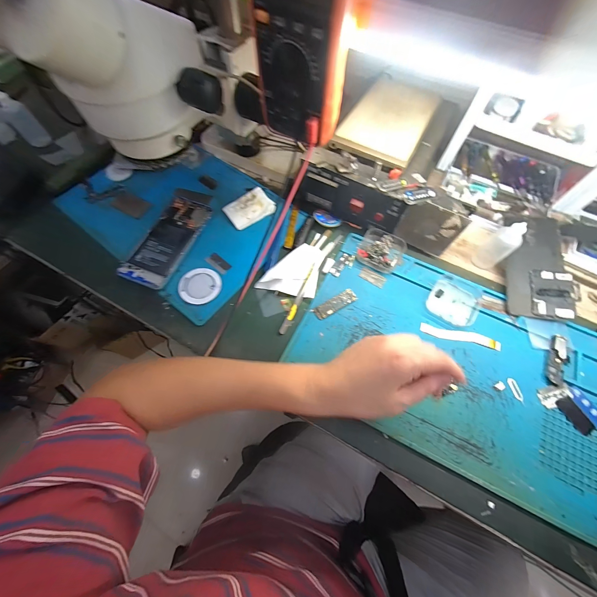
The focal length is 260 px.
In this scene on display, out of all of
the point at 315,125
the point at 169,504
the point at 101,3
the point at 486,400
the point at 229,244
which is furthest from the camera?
the point at 169,504

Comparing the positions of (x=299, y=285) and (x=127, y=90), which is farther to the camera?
(x=299, y=285)

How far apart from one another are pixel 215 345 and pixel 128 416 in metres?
0.12

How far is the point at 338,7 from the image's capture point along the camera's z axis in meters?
0.20

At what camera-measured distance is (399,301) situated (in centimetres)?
37.0

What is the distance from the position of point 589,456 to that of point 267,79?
1.770 ft

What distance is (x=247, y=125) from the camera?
15.45 inches

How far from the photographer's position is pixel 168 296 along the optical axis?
0.36 metres

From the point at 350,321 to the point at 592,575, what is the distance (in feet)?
1.09

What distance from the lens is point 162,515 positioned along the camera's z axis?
93.4cm

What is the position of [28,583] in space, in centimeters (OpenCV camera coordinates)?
(-15.4, 16.3, 14.8)

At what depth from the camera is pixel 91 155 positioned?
46.0cm

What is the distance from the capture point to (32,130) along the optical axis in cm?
46.2

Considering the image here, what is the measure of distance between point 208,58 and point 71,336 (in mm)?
1059

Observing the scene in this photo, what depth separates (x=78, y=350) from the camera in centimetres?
102.6

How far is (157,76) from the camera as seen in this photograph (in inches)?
8.99

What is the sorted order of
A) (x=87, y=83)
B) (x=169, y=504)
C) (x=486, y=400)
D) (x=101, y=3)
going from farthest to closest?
1. (x=169, y=504)
2. (x=486, y=400)
3. (x=87, y=83)
4. (x=101, y=3)

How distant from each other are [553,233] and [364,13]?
385 mm

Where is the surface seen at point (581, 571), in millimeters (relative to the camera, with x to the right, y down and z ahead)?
(273, 263, 250)

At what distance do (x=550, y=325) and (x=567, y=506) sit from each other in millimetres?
206

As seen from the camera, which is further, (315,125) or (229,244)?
(229,244)

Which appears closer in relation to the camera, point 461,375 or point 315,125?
point 461,375

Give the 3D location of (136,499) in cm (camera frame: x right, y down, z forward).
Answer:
(-13.3, 16.6, 21.4)
